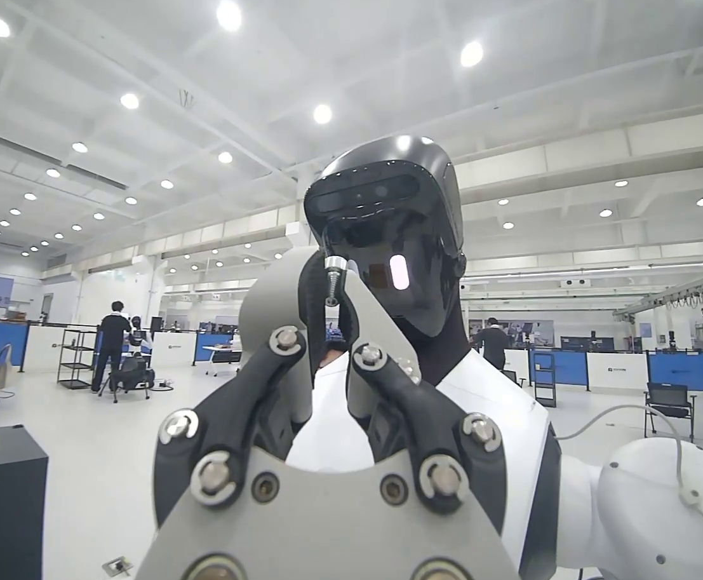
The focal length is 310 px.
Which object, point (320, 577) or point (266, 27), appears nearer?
point (320, 577)

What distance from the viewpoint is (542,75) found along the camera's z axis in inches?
127.42

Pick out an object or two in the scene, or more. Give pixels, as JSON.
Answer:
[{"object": "small threaded metal bolt", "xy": [333, 277]}]

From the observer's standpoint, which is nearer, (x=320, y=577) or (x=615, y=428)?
(x=320, y=577)

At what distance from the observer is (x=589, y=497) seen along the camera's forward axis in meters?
0.260

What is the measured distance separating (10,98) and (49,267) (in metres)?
4.211

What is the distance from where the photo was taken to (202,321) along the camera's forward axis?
6733 millimetres

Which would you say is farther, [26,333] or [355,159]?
[26,333]

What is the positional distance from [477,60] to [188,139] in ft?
12.826

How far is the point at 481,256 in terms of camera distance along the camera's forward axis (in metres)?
6.737

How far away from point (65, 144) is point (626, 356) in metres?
11.028

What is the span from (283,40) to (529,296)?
21.851ft

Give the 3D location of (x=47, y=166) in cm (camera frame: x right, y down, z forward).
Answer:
(-524.5, -211.5, 451.6)

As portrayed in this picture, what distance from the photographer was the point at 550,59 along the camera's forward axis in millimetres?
3034

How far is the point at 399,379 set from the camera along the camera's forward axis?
0.085 meters

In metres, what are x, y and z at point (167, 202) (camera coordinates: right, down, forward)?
(-3.840, -1.830, 5.958)

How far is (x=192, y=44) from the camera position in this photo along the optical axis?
2824mm

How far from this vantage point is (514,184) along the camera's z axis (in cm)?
468.1
